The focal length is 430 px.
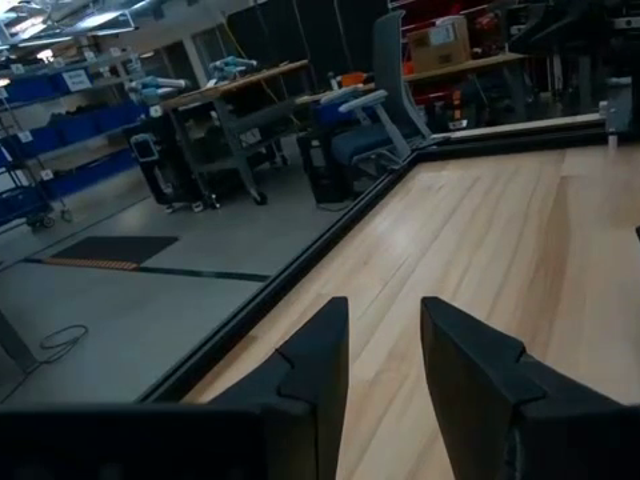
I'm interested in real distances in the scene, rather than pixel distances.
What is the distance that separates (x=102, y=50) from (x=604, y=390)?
490.5 centimetres

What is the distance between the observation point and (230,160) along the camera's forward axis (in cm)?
316.4

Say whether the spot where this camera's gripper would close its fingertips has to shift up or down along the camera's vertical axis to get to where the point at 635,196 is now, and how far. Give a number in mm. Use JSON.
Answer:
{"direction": "up", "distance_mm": 68}

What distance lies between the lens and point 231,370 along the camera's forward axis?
39.7 cm

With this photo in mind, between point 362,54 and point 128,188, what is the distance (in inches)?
98.22

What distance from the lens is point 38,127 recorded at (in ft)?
11.944

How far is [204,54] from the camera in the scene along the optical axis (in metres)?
4.213

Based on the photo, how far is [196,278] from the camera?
7.533 ft

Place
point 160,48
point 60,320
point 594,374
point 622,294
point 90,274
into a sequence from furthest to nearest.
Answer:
point 160,48 → point 90,274 → point 60,320 → point 622,294 → point 594,374

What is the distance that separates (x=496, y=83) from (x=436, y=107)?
1.439 feet

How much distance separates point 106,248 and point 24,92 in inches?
62.60

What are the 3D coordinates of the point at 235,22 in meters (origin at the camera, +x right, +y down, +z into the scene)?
(-0.758, -1.972, 3.981)

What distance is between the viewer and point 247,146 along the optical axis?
130.40 inches

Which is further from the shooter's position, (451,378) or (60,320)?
(60,320)

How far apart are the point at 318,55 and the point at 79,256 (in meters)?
2.450

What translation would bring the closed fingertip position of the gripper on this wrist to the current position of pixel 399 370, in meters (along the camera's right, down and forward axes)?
(0.042, 0.080, 0.221)

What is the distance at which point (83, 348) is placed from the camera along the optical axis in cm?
197.1

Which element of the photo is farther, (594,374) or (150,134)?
(150,134)

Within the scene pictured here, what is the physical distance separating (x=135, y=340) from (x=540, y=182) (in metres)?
1.798

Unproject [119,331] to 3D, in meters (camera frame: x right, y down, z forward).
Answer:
(-0.903, 0.414, 2.026)

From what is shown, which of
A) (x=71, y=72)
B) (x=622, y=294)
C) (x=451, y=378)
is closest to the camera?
(x=451, y=378)

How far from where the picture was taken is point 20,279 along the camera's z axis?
10.521 feet

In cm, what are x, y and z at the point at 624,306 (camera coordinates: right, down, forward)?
(23.3, 5.1, 30.9)

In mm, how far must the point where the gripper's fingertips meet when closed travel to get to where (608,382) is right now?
233

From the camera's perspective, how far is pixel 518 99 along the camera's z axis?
8.501ft

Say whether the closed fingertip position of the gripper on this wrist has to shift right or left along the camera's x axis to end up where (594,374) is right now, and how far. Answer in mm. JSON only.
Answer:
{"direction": "right", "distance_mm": 160}

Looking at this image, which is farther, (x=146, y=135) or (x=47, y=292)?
(x=146, y=135)
